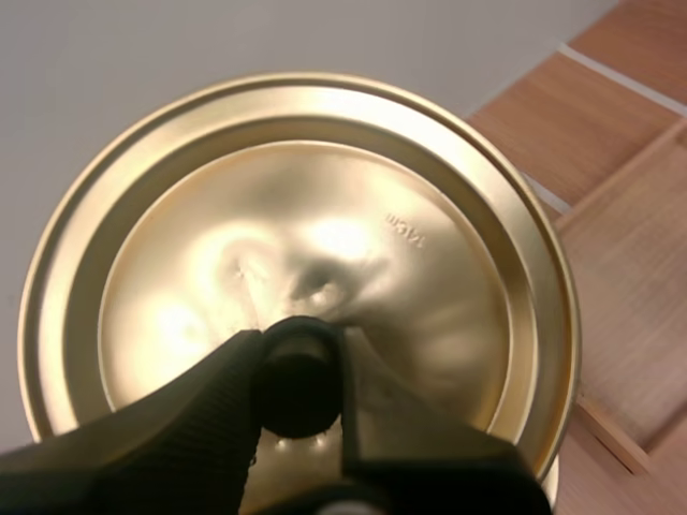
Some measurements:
Query: Out of pixel x=398, y=479 and pixel x=187, y=239, which one is the farther away? Answer in JSON.
Result: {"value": "pixel x=187, y=239"}
Query: How far from the camera would you say pixel x=495, y=52 is? Give it in cm. Answer in JSON.
Result: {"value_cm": 35.5}
Query: Pixel x=426, y=381 — depth? Give it in cm. Answer in JSON.
Result: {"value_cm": 14.2}
Query: Pixel x=567, y=473 to pixel x=398, y=479, how far? Give it in cm. Answer in JSON.
Result: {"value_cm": 31.7}
Query: What's the depth to pixel x=567, y=473? Give it in cm. Answer in JSON.
Result: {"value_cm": 29.5}
